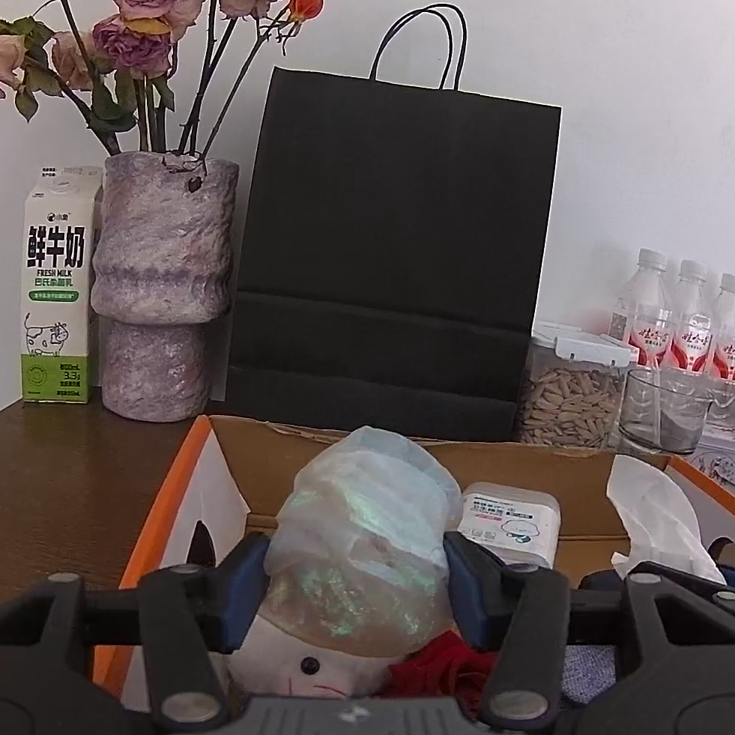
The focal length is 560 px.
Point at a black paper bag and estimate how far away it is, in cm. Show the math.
Location: (395, 230)
Endpoints: (244, 236), (538, 277)
Size in pixels = √((538 - 244)² + (277 - 236)²) = 297 px
Actual size ≈ 25.0 cm
Depth = focal length × actual size / size in pixels = 560 × 25.0 / 297 = 47.1 cm
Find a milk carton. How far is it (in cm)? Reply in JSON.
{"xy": [58, 335], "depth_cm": 48.3}
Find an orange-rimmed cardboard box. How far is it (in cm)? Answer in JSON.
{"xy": [233, 470], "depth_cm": 33.4}
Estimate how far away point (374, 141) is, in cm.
43.1
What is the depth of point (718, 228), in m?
0.543
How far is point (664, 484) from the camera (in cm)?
19.3
